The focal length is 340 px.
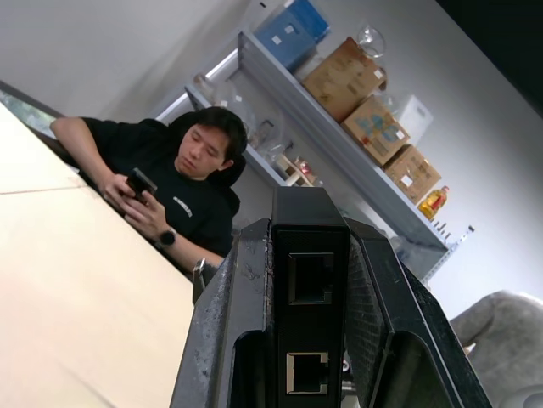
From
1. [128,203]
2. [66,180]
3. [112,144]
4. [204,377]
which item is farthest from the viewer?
[112,144]

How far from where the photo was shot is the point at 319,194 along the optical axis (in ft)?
0.363

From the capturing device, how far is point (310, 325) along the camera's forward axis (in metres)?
0.085

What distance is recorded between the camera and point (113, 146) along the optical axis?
1017 mm

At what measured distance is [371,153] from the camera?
1651 millimetres

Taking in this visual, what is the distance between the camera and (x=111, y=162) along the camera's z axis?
39.53 inches

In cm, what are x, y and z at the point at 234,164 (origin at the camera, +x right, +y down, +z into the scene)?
(-12.6, -14.2, 117.7)

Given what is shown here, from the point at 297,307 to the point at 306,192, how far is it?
0.041 m

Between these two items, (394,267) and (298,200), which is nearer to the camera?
(394,267)

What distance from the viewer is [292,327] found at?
8.5 cm

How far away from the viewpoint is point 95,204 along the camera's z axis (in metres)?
0.597

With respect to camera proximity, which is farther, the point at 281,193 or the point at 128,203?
the point at 128,203

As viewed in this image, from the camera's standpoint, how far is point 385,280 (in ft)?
0.217

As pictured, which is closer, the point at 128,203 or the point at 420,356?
the point at 420,356

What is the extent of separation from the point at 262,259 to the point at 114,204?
0.785 meters

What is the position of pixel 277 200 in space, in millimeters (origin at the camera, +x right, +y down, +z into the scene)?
(2, -2, 102)

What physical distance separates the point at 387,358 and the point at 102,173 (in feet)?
3.149

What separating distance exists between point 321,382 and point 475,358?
123.3cm

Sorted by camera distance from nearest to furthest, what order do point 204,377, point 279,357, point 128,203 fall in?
point 204,377, point 279,357, point 128,203

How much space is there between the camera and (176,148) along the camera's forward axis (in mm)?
1106

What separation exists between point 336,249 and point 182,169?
101.4 cm

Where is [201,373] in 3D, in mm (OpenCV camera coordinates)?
(-12, 28, 55)
